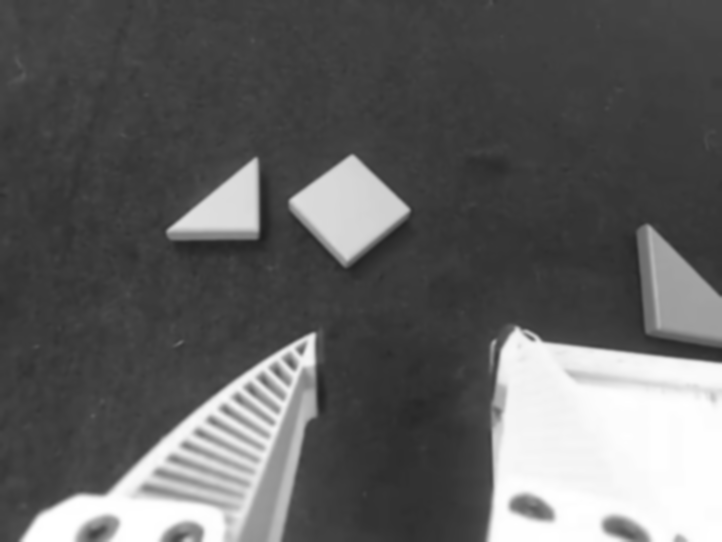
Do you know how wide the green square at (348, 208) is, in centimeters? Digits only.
3.5
